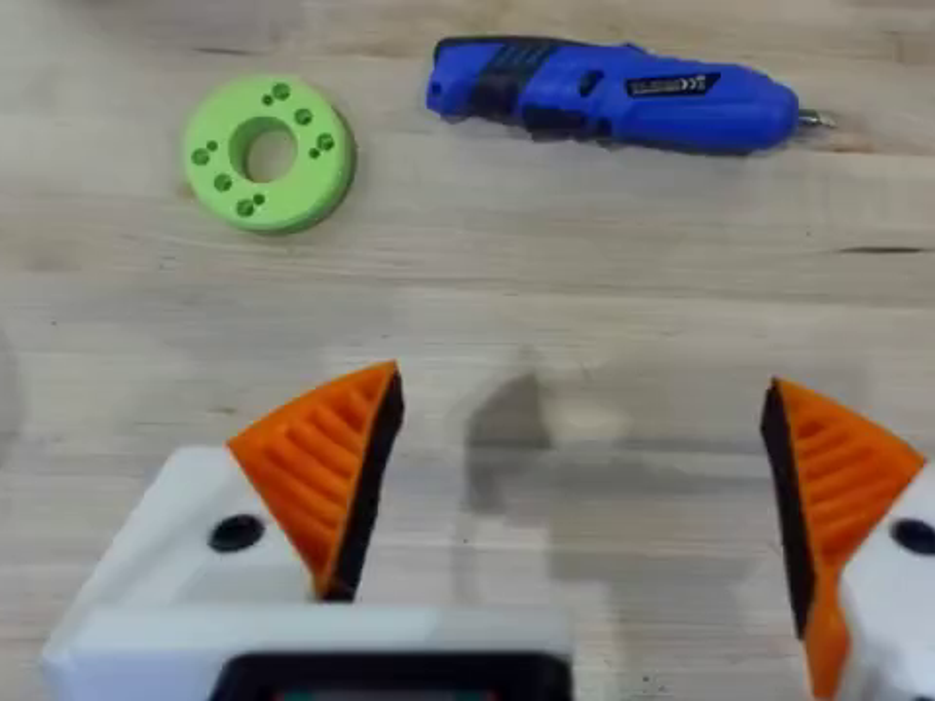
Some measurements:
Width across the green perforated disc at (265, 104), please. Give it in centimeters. Around 9.2cm, I'd say.
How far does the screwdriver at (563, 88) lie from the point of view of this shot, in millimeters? The screwdriver at (563, 88) sits about 386mm away.
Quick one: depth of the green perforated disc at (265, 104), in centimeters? The camera is 40.3cm from the green perforated disc at (265, 104).
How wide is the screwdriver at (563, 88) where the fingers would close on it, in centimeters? I'd estimate 5.0cm.
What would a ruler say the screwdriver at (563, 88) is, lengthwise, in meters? 0.233m.
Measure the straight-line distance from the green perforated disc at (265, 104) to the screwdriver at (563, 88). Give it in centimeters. 16.9cm or so.
